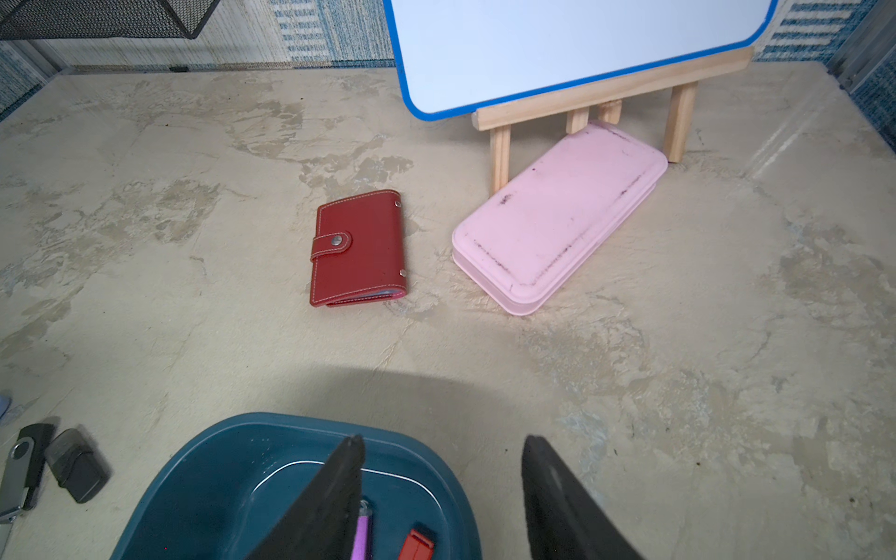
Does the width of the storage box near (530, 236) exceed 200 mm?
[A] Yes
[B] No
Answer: B
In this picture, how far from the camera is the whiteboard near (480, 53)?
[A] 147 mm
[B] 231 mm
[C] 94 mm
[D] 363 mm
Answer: B
